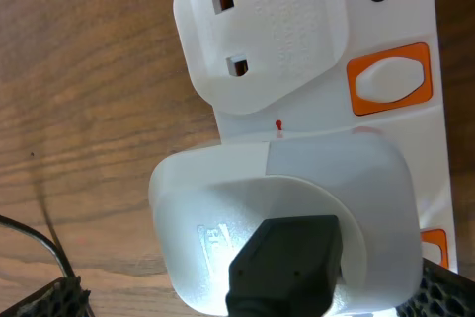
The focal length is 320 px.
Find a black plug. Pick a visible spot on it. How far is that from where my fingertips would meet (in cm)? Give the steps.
Where the fingertips would meet: pixel (226, 294), depth ≈ 9.5 cm
Black plug: pixel (285, 263), depth ≈ 5.2 cm
Ahead = object depth - fingertip depth = 5.2 - 9.5 = -4.3 cm
Right of the fingertips ≈ 1.0 cm
Down from the fingertips ≈ -2.1 cm
Total distance = sqrt(ahead^2 + right^2 + down^2) = sqrt((-4.3)^2 + 1.0^2 + (-2.1)^2) = 4.9 cm
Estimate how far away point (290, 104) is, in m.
0.10
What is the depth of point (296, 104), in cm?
9.6
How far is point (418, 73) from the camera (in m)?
0.09
